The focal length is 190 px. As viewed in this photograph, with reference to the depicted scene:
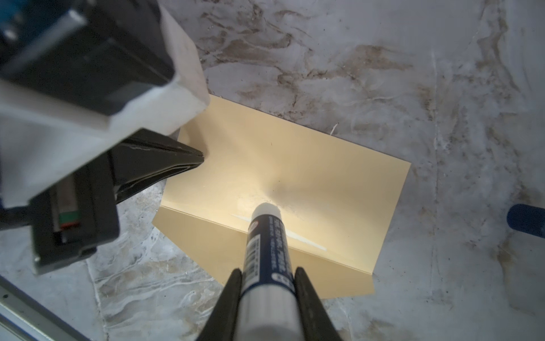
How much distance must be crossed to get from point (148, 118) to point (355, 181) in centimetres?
17.8

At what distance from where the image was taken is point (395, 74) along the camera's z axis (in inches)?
7.14

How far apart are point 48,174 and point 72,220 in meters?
0.030

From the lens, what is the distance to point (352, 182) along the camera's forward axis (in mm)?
187

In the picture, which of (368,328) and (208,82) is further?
(368,328)

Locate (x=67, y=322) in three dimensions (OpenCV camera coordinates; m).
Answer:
(-0.205, 0.148, 0.196)

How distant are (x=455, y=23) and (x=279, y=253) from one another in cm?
25.2

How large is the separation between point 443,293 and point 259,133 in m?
0.244

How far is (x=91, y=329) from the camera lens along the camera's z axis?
0.645ft

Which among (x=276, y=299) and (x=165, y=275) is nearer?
(x=276, y=299)

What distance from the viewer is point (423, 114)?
18.4cm

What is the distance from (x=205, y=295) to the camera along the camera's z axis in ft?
0.639

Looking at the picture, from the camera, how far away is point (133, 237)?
0.189m

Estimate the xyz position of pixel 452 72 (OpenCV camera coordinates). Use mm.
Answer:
(176, -85, 182)

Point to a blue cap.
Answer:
(526, 219)

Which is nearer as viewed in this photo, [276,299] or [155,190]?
[276,299]

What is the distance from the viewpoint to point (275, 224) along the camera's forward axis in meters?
0.119

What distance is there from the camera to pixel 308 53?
17.9 centimetres

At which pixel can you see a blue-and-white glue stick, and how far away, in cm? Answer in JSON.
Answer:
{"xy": [267, 236], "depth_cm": 10.5}
